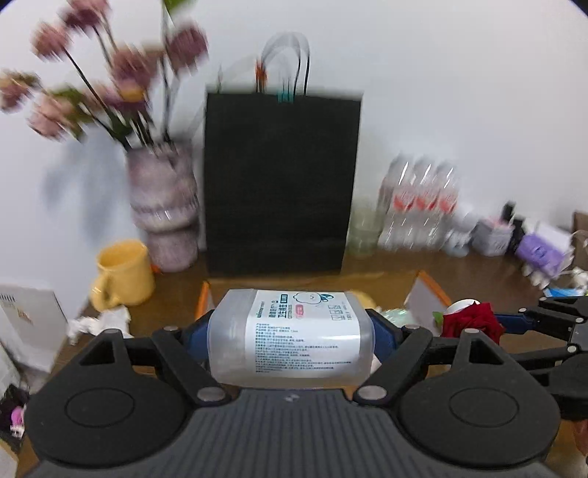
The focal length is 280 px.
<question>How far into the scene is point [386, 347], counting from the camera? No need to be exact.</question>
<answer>4 inches.</answer>
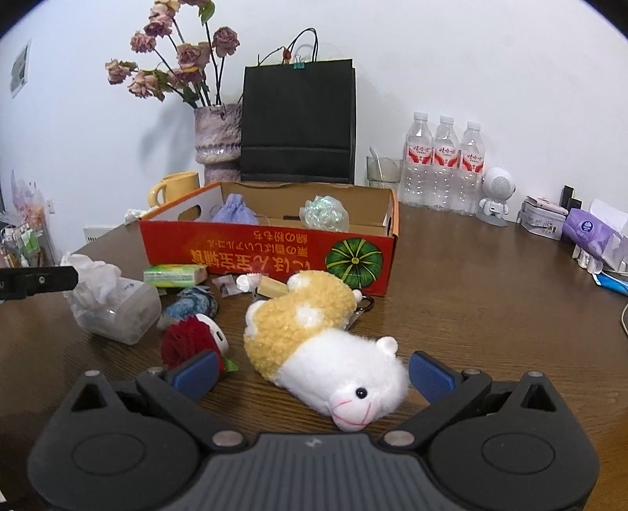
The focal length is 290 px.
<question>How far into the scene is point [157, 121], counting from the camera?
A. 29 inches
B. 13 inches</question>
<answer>A</answer>
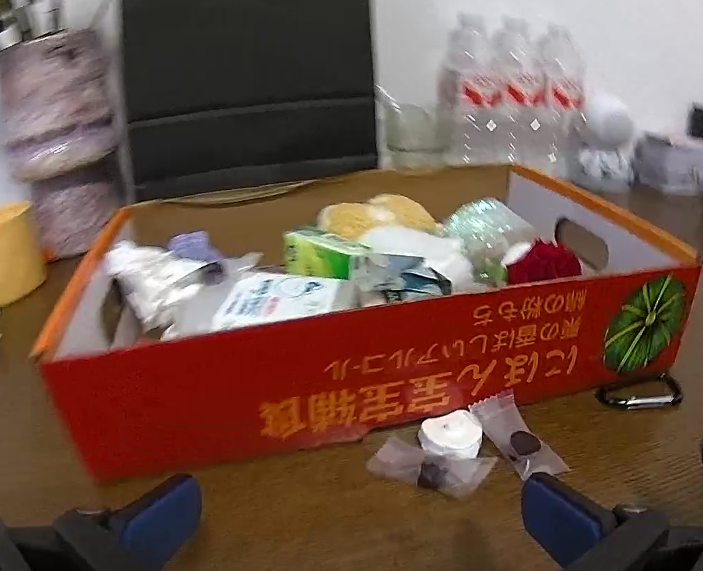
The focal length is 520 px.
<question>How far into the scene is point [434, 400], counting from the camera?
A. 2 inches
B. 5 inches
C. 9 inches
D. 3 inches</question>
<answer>C</answer>
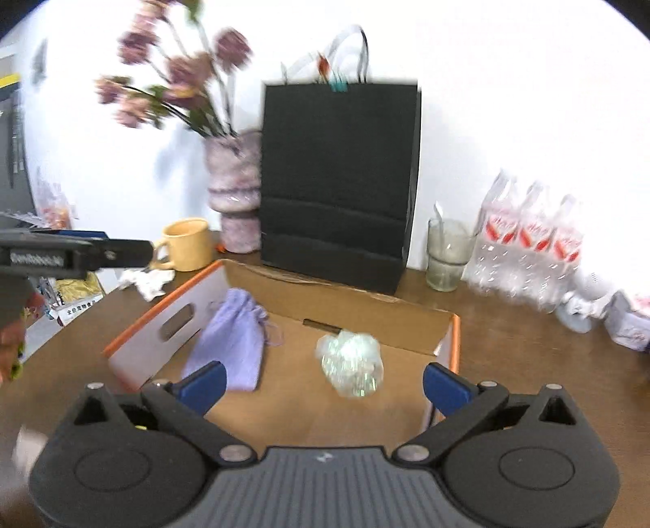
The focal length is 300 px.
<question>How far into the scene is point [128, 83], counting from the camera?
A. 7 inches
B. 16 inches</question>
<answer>B</answer>
